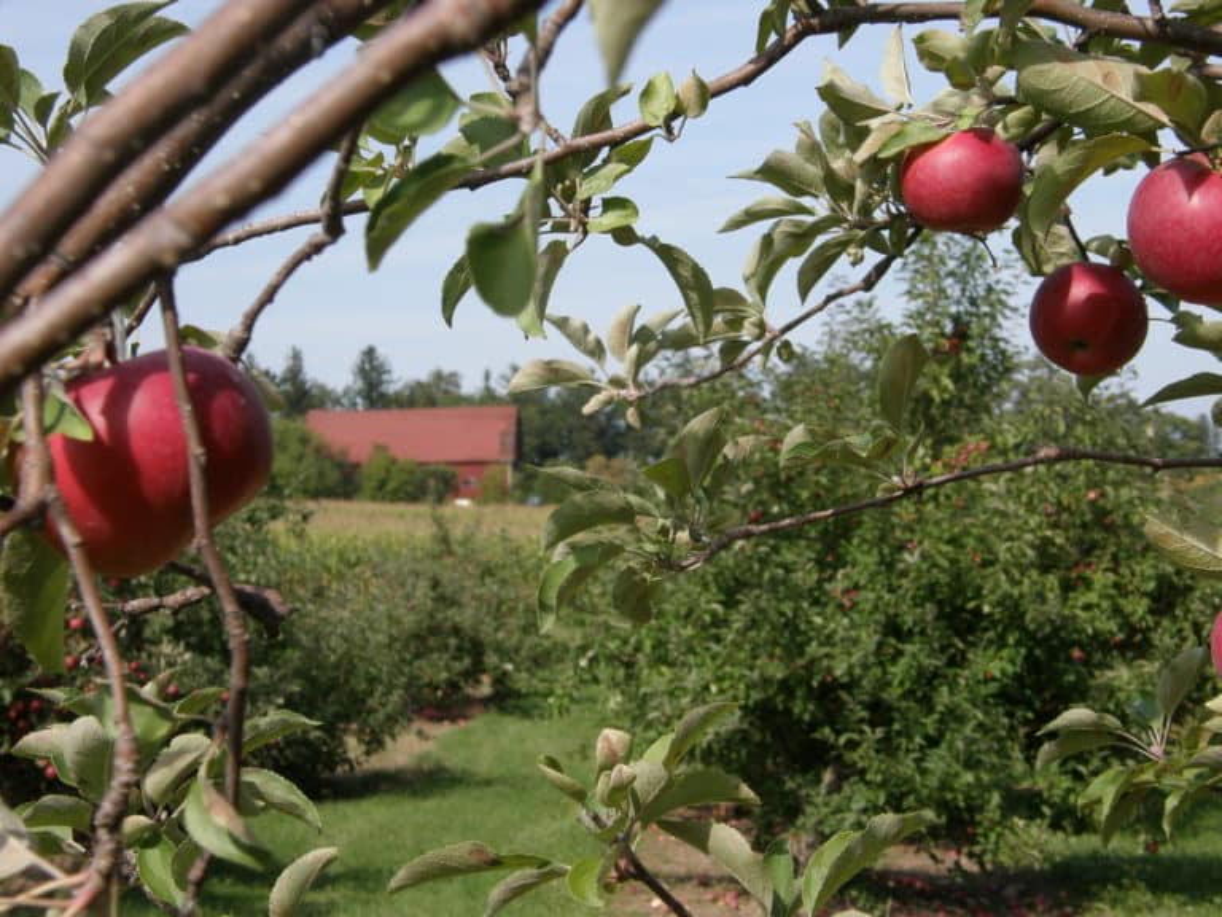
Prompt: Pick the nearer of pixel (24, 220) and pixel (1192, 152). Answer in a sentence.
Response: It looks like pixel (24, 220) is nearer.

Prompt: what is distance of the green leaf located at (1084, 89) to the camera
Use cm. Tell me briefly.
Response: Close to 93.0 centimeters.

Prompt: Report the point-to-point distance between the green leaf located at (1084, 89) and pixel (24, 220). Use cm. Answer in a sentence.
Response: That's roughly 49.9 centimeters.

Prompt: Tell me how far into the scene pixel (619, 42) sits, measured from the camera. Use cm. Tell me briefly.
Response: 77.9 centimeters.

